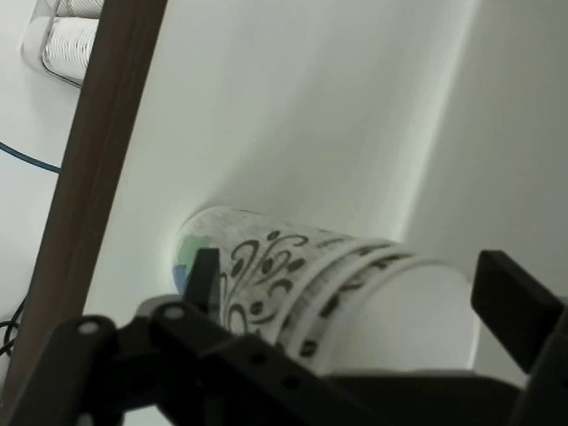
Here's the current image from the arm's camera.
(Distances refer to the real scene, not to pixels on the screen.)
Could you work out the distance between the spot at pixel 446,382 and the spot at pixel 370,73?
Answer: 277 mm or so.
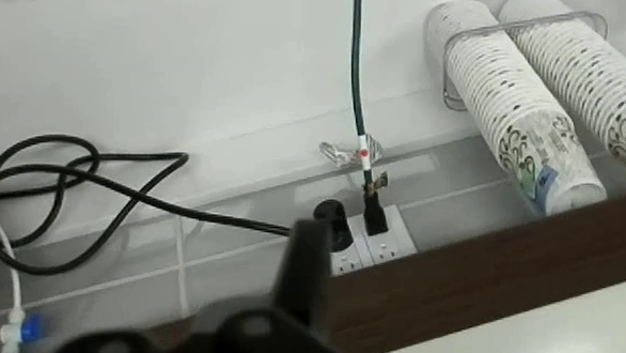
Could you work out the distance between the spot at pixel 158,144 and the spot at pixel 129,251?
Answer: 173 mm or so.
